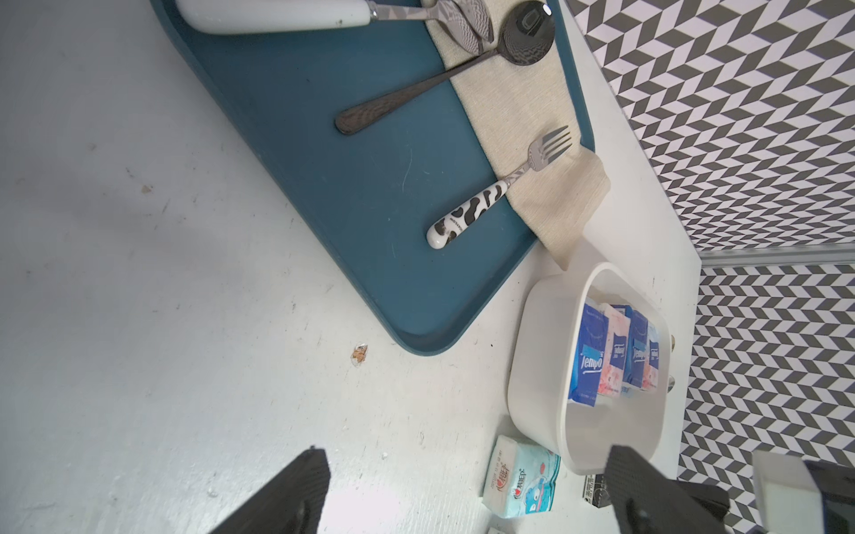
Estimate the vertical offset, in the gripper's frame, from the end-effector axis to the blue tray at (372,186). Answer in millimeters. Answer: up 53 millimetres
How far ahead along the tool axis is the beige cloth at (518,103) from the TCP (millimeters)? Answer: ~233 millimetres
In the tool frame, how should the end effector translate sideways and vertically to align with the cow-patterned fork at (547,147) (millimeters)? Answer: right 95 millimetres and up 66 millimetres
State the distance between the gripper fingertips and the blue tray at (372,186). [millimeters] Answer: ~148 millimetres
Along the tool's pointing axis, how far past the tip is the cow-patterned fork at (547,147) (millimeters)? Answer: ~242 millimetres
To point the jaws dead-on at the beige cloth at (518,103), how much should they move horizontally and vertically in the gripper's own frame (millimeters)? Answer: right 61 millimetres and up 100 millimetres
